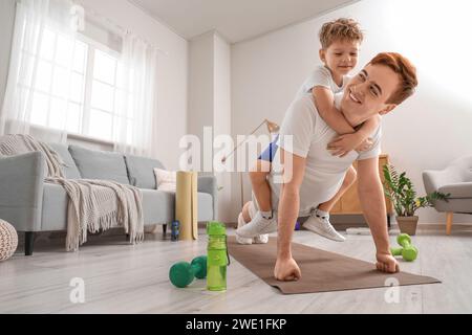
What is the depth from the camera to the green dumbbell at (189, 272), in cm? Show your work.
Opposite edges: (169, 278), (206, 267)
Physical size across the line of sight ≈ 10.9 cm
Size in the image = √((206 − 169)² + (278 − 267)²) = 39 px
Focal length ≈ 340 px
Distance from the camera = focal length × physical size ÷ size in the image = 340 × 10.9 ÷ 39 = 95.0 cm
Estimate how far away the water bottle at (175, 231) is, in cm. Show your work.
Opposite edges: (176, 219), (174, 241)
Physical size across the line of sight ≈ 16.8 cm
Size in the image = √((176 − 174)² + (241 − 219)²) = 22 px
Distance from the camera = focal length × physical size ÷ size in the image = 340 × 16.8 ÷ 22 = 259.6 cm
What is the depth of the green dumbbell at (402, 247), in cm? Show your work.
Opposite edges: (391, 248), (416, 259)
Physical size across the line of sight ≈ 11.5 cm
Size in the image = √((416 − 391)² + (259 − 248)²) = 27 px
Distance from the camera = focal length × physical size ÷ size in the image = 340 × 11.5 ÷ 27 = 144.8 cm
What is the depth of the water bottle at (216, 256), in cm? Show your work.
Opposite edges: (218, 221), (217, 291)
Physical size across the line of sight ≈ 18.6 cm
Size in the image = √((218 − 217)² + (291 − 221)²) = 70 px
Distance from the camera = focal length × physical size ÷ size in the image = 340 × 18.6 ÷ 70 = 90.3 cm
